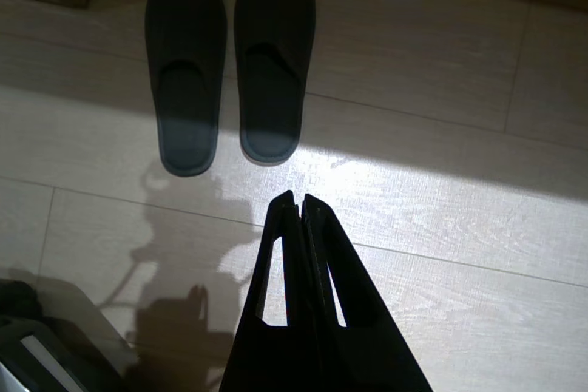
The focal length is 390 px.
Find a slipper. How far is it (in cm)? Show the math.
Position in the image: (184, 22)
Edge pixels: (152, 87), (221, 87)
Apparent span = 221 − 152 = 69 px
Actual span ≈ 9.4 cm
Distance = focal length × actual span ÷ apparent span = 390 × 9.4 ÷ 69 = 53.1 cm
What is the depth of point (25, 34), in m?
0.54
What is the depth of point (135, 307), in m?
0.55
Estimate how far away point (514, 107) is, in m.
0.56
